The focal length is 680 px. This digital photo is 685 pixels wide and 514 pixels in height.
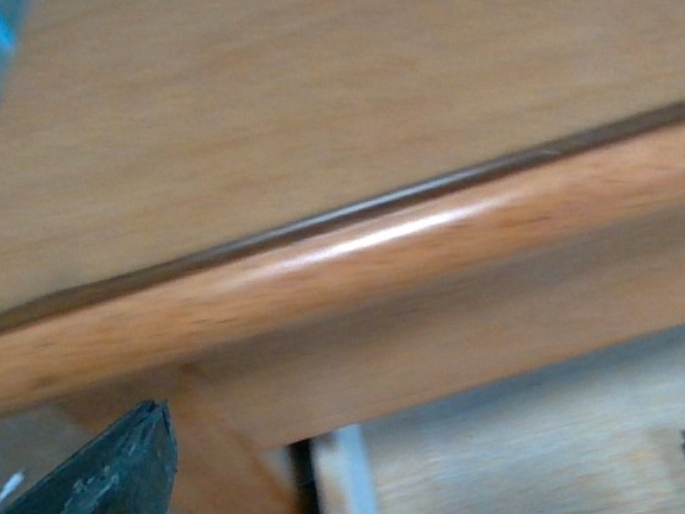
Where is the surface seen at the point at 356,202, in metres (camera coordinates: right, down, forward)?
(0.003, -0.013, 0.164)

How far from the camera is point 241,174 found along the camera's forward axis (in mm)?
181

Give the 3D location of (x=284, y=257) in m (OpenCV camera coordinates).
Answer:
(-0.013, 0.000, 0.160)

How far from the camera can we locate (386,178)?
0.549 feet

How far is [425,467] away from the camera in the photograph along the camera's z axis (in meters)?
0.327

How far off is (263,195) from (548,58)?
0.287ft

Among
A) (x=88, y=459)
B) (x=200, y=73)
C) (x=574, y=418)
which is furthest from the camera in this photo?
(x=574, y=418)

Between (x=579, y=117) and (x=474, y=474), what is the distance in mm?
209

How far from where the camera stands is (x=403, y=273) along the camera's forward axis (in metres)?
0.159

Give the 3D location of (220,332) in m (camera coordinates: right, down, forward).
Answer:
(-0.029, 0.018, 0.161)

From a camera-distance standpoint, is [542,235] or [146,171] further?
[146,171]

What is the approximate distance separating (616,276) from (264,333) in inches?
4.11

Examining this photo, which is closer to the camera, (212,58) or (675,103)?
(675,103)

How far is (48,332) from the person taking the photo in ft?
0.533

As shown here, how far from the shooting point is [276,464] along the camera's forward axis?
0.794 feet

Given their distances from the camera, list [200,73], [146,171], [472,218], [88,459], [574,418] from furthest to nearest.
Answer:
[574,418] > [200,73] > [146,171] > [472,218] > [88,459]

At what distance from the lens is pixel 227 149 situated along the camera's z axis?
0.191 m

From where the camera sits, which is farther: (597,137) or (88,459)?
(597,137)

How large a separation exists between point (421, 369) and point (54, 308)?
106 mm

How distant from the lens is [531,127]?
167mm

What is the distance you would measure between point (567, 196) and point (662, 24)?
68mm

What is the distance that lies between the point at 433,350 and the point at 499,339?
2.1 cm

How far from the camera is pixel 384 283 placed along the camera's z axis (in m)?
0.159
